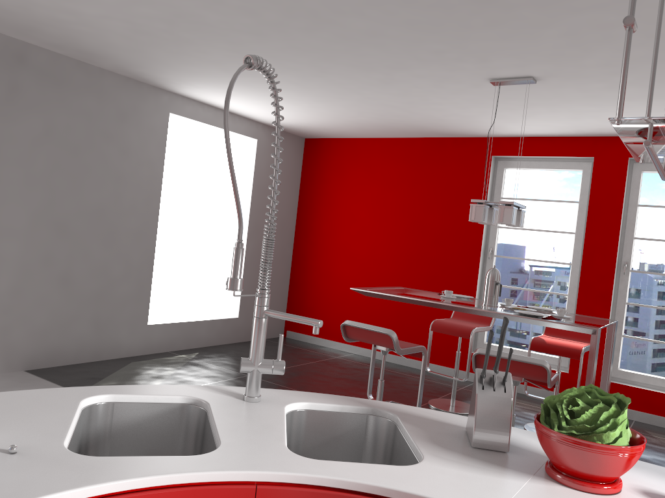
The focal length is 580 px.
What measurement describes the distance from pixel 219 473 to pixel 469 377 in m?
5.33

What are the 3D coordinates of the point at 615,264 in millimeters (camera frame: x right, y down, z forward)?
(2648, 149, 5391)

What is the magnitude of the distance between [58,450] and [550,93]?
13.6 ft

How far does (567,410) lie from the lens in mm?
1325

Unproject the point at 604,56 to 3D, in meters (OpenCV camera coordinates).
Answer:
(1.62, -1.14, 3.42)

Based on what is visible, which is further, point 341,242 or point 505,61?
point 341,242

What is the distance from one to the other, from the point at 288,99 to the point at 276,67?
102cm

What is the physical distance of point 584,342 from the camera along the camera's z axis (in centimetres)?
460

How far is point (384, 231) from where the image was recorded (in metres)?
6.76

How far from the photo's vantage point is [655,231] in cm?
533

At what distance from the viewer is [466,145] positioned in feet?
20.5

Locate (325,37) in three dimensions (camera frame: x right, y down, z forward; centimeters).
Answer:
(-4, -133, 362)

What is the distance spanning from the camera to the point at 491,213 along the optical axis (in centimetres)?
416

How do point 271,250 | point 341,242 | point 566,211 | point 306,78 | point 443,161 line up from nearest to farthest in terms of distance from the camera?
point 271,250 → point 306,78 → point 566,211 → point 443,161 → point 341,242

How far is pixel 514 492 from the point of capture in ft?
3.84

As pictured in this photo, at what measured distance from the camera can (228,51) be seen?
4123mm

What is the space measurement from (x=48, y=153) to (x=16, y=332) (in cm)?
146

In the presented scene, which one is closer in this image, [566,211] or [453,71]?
[453,71]

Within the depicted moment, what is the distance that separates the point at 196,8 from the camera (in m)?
3.37

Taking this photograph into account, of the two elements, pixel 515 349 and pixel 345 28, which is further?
pixel 515 349

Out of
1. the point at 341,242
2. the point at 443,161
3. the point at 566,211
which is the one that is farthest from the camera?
the point at 341,242

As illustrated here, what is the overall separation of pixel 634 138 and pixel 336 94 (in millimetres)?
4038

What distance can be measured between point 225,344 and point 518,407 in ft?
10.6
